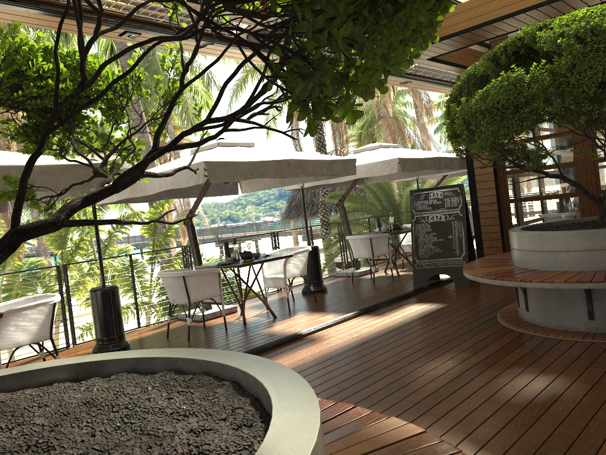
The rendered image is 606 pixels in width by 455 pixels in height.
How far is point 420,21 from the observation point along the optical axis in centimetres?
77

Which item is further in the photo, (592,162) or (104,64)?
(592,162)

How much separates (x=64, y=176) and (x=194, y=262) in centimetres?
343

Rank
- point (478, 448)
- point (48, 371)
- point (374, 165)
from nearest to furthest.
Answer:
point (48, 371)
point (478, 448)
point (374, 165)

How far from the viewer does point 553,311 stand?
14.8 feet

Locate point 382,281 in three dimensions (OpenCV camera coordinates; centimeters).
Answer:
(128, 103, 842)

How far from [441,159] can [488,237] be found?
4.84ft

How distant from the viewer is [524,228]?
5.35 metres

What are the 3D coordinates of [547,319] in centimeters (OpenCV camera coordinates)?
(213, 89, 457)

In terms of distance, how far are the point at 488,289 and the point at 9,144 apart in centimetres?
1804

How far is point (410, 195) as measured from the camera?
7632 millimetres

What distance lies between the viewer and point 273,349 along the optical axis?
16.4 feet

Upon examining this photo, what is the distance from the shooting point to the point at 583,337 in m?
4.19

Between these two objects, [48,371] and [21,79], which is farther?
[21,79]

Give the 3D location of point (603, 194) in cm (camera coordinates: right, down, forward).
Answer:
(267, -20, 466)

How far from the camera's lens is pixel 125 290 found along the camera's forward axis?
41.7 feet

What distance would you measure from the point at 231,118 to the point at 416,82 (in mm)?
6824

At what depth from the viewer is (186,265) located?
24.5ft

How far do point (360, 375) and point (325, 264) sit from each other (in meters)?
11.9

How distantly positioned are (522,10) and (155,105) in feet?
87.7

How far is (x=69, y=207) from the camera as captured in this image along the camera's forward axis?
4.64 ft

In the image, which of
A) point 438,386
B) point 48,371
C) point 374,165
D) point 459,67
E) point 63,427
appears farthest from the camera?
point 374,165

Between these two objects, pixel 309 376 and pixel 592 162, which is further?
pixel 592 162
